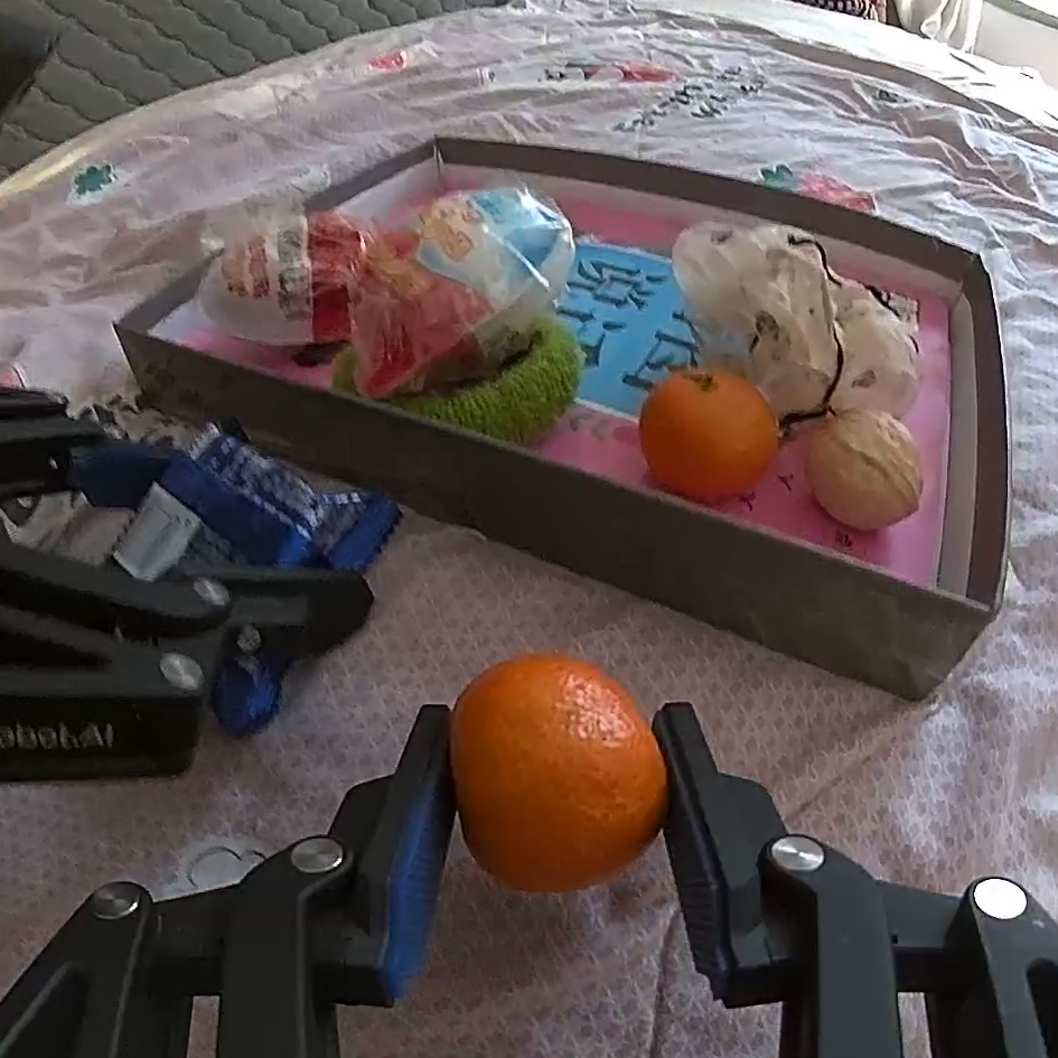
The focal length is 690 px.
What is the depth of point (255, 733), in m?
0.148
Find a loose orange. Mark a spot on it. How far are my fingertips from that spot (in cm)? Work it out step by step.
Where the fingertips would meet: at (566, 736), depth ≈ 12.9 cm
Loose orange: at (559, 786), depth ≈ 9.3 cm
Forward = object depth − fingertip depth = 9.3 − 12.9 = -3.6 cm
Right of the fingertips ≈ -0.1 cm
Down from the fingertips ≈ -0.3 cm
Total distance = √(forward² + right² + down²) = √((-3.6)² + (-0.1)² + (-0.3)²) = 3.6 cm
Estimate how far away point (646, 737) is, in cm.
10.4
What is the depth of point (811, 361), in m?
0.169
